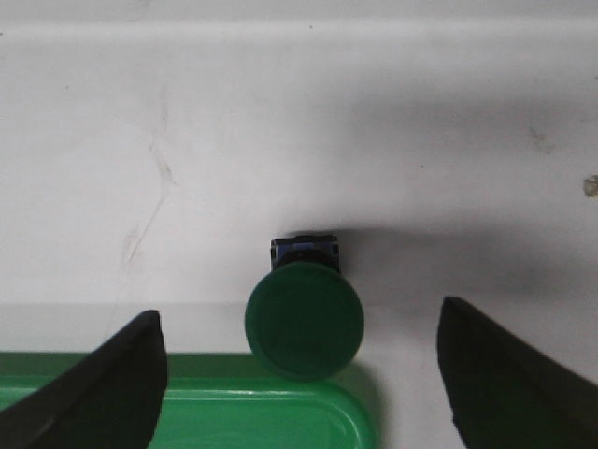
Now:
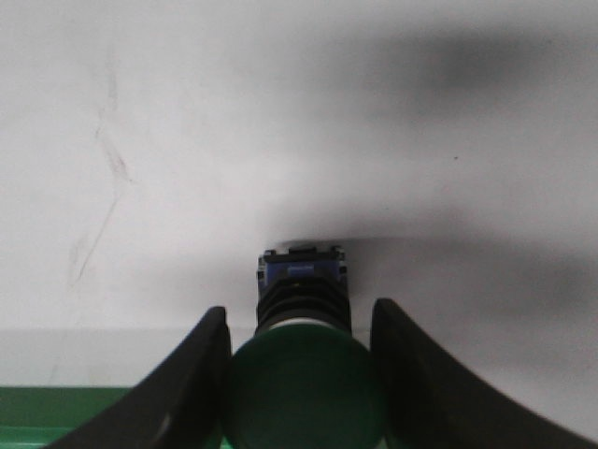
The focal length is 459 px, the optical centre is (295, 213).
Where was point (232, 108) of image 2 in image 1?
[253, 128]
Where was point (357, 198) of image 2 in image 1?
[348, 198]
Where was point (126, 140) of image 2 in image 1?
[172, 153]
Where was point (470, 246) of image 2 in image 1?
[436, 235]
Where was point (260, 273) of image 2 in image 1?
[272, 251]
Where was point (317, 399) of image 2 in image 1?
[316, 306]
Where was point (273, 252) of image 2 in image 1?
[282, 238]
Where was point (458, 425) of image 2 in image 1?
on the gripper
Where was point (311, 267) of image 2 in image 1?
[311, 243]
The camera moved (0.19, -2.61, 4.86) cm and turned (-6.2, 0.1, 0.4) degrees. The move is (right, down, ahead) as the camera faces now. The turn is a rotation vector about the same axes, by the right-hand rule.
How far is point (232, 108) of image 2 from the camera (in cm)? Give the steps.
Match in image 1: (253, 128)
Lens distortion: small
With the camera's turn undone = (253, 128) rotated by (6.2, -0.1, -0.4) degrees = (250, 76)
Parallax in y = 76 - 108 = -32 px
Pixels from centre = 76 - 213 = -137 px
Depth = (focal length * move down - pixels from centre * move ahead) / parallax = (459 * (-2.61) - (-137) * 4.86) / (-32) = (-1197.99 - (-665.82)) / (-32) = -532.17 / (-32) = 16.6 cm
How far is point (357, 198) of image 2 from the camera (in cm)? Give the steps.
Match in image 1: (348, 198)
Lens distortion: small
With the camera's turn undone = (348, 198) rotated by (6.2, -0.1, -0.4) degrees = (347, 148)
Parallax in y = 148 - 198 = -50 px
Pixels from centre = 148 - 213 = -65 px
Depth = (focal length * move down - pixels from centre * move ahead) / parallax = (459 * (-2.61) - (-65) * 4.86) / (-50) = (-1197.99 - (-315.9)) / (-50) = -882.09 / (-50) = 17.6 cm
